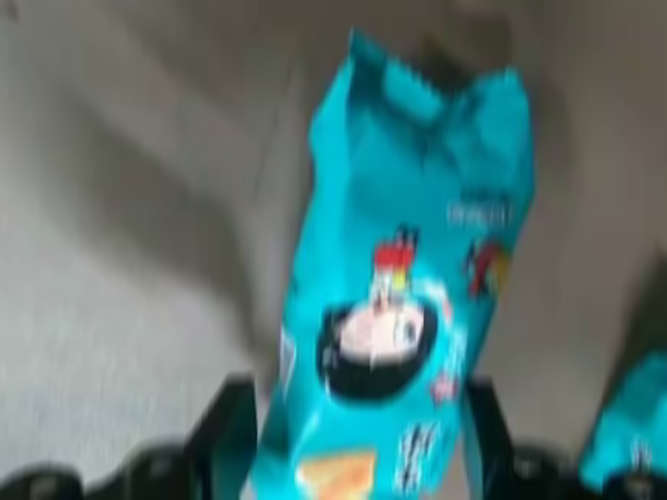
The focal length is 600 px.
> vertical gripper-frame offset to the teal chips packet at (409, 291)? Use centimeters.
It's 3.5 cm up.
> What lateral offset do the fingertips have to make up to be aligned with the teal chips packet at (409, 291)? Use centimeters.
Probably 1.2 cm right.
